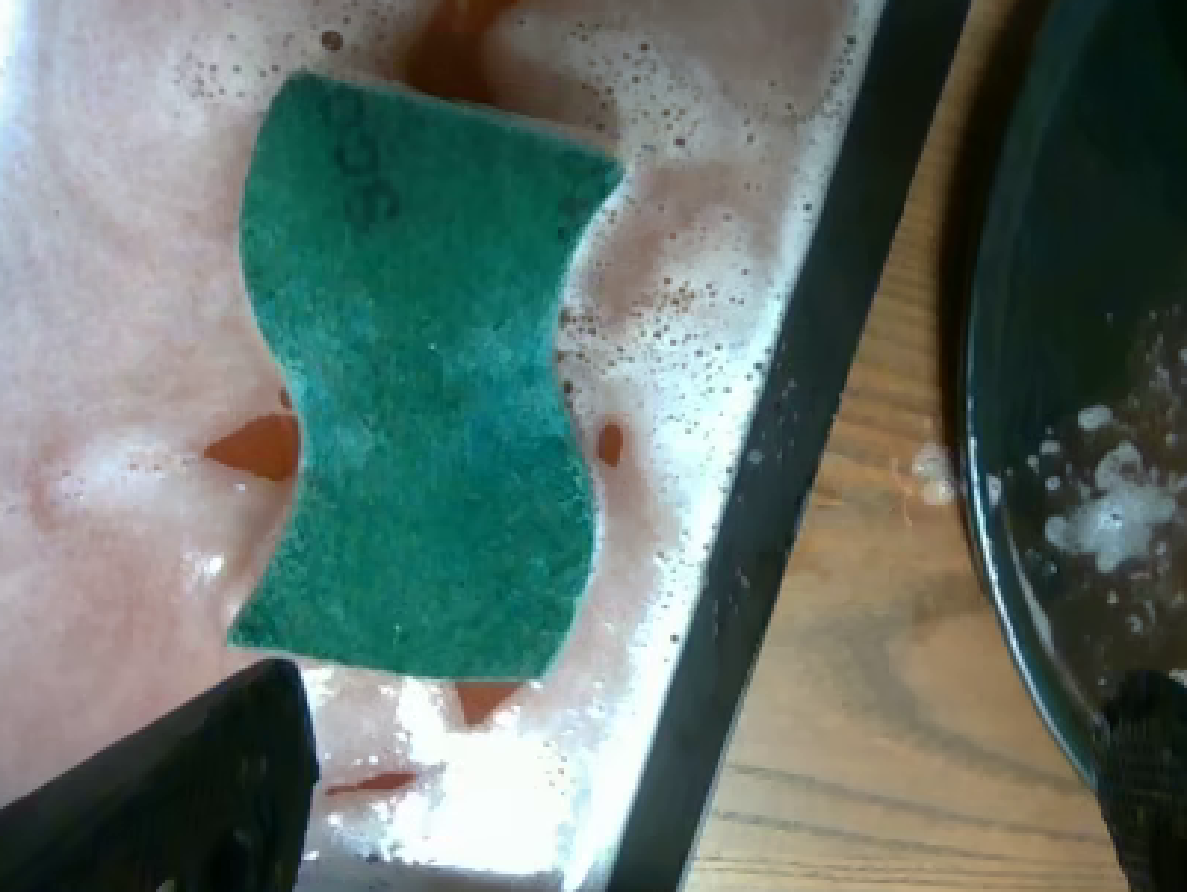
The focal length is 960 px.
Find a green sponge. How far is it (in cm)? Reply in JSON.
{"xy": [420, 202], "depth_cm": 18.5}
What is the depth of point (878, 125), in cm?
22.4
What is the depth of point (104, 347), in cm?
19.5
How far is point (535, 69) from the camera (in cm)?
20.7
